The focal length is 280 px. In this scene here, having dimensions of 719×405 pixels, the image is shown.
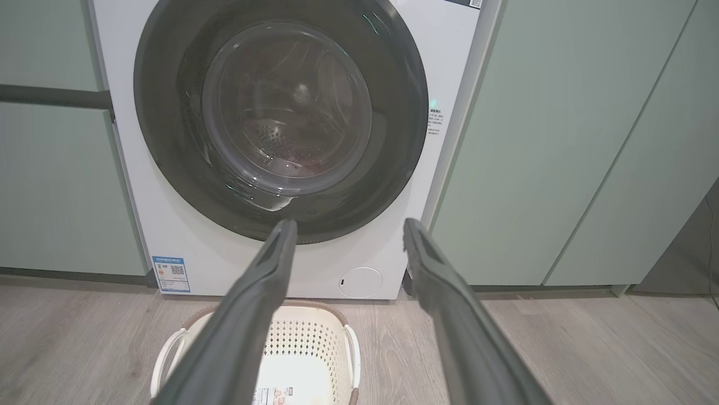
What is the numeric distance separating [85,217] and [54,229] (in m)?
0.084

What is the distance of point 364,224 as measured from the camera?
1.867ft

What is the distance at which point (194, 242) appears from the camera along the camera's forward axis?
596mm

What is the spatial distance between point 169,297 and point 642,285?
148.8cm

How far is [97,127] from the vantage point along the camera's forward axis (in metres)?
0.468

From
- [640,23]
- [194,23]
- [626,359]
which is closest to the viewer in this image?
[194,23]

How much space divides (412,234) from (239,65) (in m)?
0.493

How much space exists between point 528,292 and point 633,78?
670 mm

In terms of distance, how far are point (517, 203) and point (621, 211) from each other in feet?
1.113

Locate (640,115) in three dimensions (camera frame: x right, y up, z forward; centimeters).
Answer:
(63.3, 17.6, 58.3)

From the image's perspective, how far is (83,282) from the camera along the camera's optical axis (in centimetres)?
69.8

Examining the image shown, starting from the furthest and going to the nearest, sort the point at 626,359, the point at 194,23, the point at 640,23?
the point at 626,359
the point at 640,23
the point at 194,23

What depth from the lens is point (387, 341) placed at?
66.0cm

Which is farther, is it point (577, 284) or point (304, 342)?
point (577, 284)

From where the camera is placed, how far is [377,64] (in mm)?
455

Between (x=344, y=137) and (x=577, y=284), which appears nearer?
(x=344, y=137)

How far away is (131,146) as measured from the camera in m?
0.487

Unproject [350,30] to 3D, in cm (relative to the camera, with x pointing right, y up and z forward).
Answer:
(-1.2, 25.9, 43.2)

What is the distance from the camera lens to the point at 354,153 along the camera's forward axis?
55.0 centimetres

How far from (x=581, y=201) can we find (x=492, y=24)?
0.502 meters

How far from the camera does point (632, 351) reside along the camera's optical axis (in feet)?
2.375

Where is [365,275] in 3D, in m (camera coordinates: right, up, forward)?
(0.021, -0.204, 0.693)
